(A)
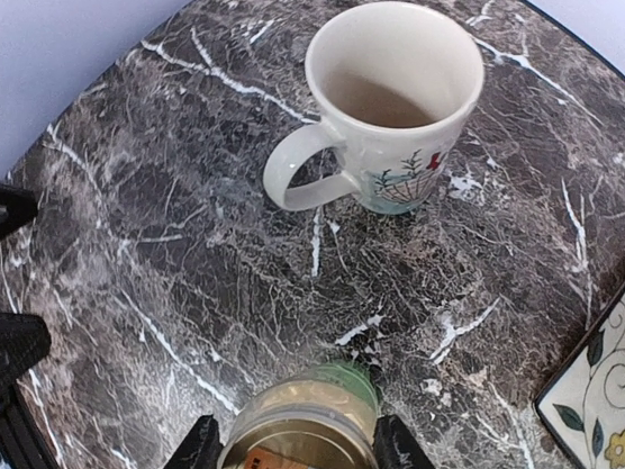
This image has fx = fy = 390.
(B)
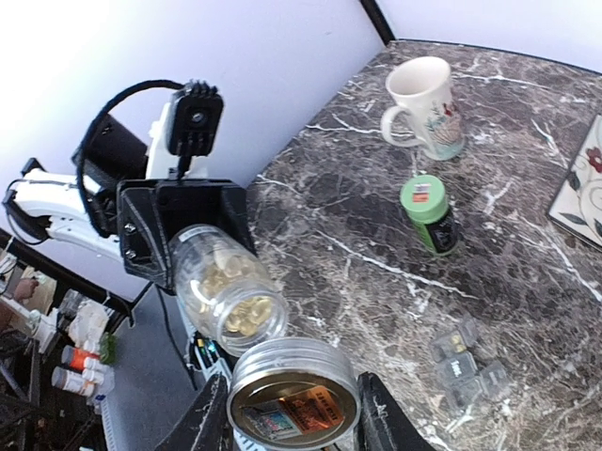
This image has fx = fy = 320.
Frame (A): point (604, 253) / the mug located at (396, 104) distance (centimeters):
22
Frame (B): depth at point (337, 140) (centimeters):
63
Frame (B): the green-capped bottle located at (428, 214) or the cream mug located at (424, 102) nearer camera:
green-capped bottle
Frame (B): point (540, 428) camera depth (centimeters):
21
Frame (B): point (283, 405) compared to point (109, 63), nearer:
point (283, 405)
